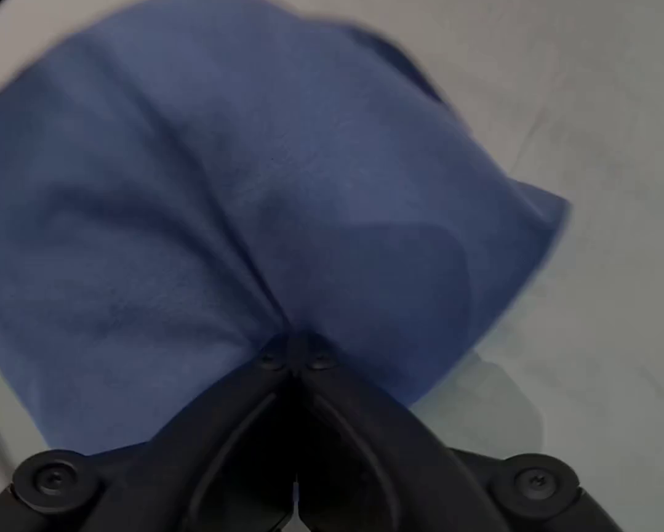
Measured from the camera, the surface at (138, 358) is 12.1 centimetres away.
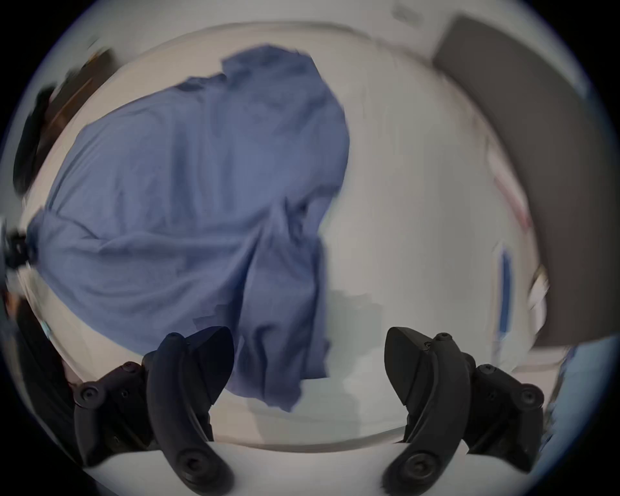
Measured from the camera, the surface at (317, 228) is 16.3 centimetres away.
